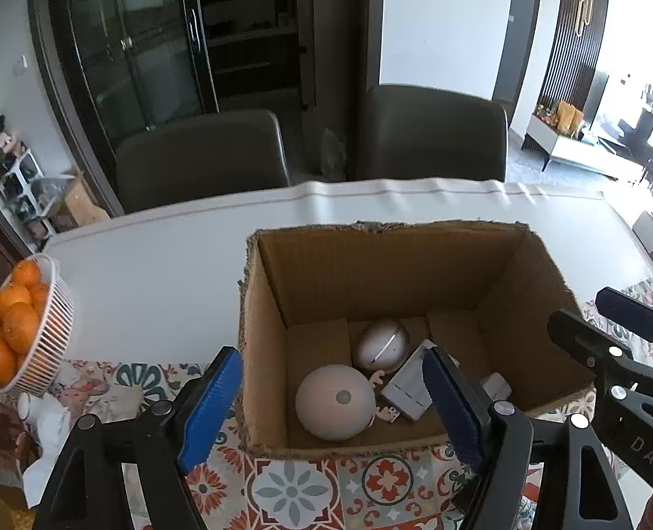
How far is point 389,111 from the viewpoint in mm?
575

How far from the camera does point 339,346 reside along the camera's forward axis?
29.1 cm

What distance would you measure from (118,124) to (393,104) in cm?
139.1

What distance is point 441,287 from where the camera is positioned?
0.269 meters

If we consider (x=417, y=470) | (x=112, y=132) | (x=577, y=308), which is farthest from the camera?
(x=112, y=132)

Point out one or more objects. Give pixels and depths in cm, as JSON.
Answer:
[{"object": "white power adapter", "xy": [495, 386], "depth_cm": 21.5}, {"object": "patterned mat", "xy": [336, 496], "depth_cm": 20.6}, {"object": "white battery charger", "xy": [406, 388], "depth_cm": 24.5}, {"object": "pink round deer-antler toy", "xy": [336, 402], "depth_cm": 22.3}, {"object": "open cardboard box", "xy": [500, 280], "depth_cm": 25.5}]

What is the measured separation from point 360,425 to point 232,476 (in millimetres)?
141

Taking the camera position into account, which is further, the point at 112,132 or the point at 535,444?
the point at 112,132

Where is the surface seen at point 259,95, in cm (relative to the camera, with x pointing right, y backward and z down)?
(-71.8, -264.5, -181.2)

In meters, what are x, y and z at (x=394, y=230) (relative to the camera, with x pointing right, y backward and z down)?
(0.049, -0.205, -0.025)

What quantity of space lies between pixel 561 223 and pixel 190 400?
2.078 feet

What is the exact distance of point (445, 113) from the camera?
0.571 m

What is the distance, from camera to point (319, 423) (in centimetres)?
21.8

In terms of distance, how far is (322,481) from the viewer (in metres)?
0.217

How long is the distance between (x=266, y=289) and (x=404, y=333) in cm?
14.7

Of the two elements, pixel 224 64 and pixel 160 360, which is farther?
pixel 224 64

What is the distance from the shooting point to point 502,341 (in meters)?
0.252

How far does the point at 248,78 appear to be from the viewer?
2511 millimetres
